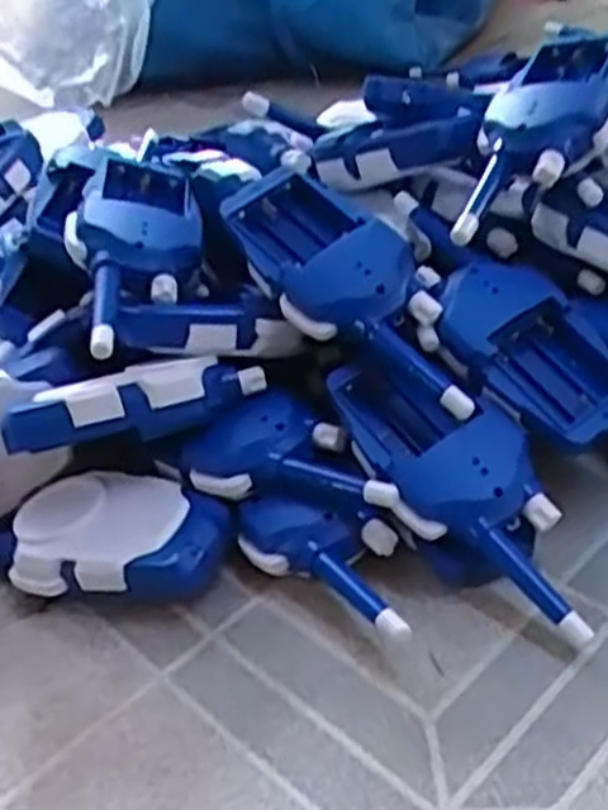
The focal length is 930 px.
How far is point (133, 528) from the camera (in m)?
0.426
